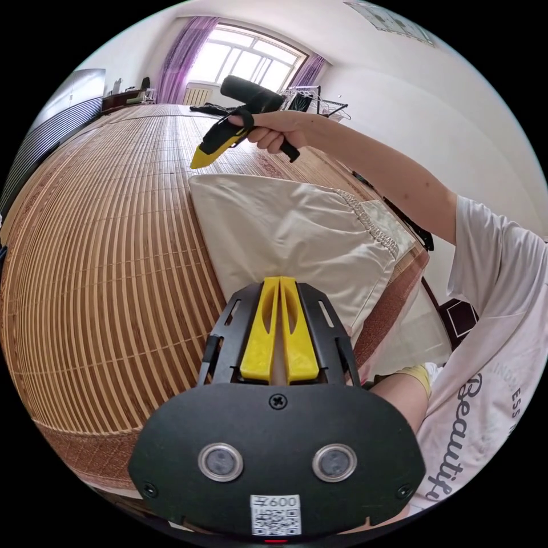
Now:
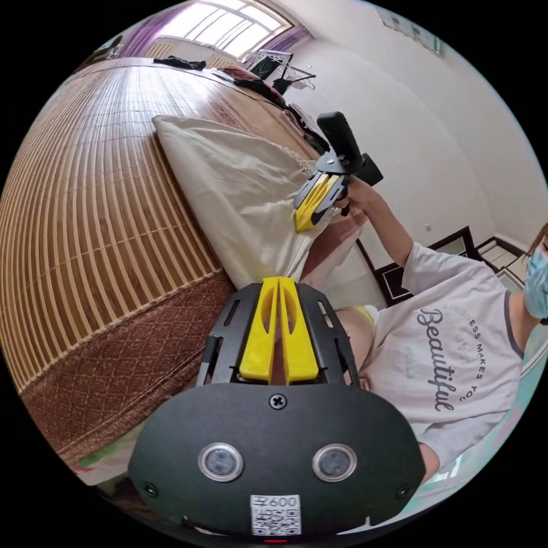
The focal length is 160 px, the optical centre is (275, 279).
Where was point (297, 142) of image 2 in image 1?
[347, 181]
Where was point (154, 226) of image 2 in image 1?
[188, 333]
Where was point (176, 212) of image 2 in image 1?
[212, 312]
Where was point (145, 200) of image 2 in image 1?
[178, 298]
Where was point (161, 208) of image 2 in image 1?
[196, 308]
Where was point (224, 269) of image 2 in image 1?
hidden
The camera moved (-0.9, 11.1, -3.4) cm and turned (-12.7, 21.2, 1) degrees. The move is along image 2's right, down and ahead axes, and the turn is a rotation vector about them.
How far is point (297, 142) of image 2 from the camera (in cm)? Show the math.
Same point in image 1: (347, 181)
Lens distortion: too large to triangulate
Estimated depth: about 99.9 cm
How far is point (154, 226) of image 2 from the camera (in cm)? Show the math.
Same point in image 1: (188, 333)
Lens distortion: too large to triangulate
Estimated depth: about 17.9 cm
